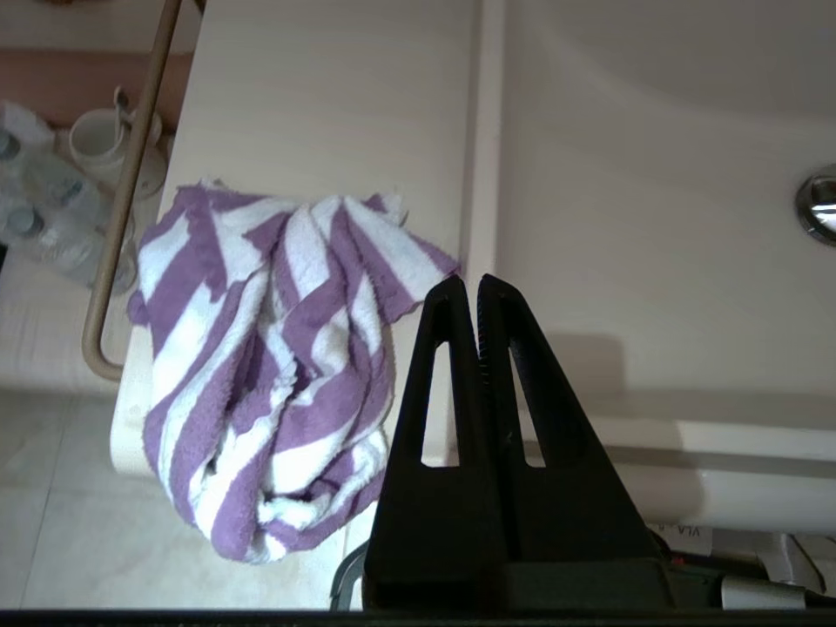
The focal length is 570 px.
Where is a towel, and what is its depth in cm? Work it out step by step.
Location: (273, 365)
Edges: (276, 559), (299, 202)
Apparent span = √((299 - 276)² + (559 - 202)²) = 358 px
True span ≈ 21.4 cm
Depth = focal length × true span / apparent span = 570 × 21.4 / 358 = 34.1 cm
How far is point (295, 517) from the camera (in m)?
0.304
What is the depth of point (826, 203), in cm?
44.3
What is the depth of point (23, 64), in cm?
76.5
